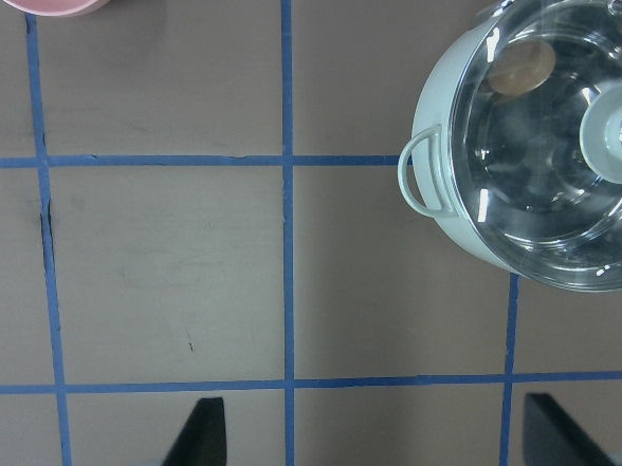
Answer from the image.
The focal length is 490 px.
Operator: how far is the pot at column 536, row 149 in front of gripper along the direction its pointing
Give it in cm.
Robot: It's 31.5 cm.
Operator: Looking at the gripper, is the pot at column 536, row 149 off to its left or its right?
Robot: right
Operator: How far above or below the gripper's pointing line is the pot at column 536, row 149 in the wrist camera image (cm)?
Robot: Just 10.0 cm up.
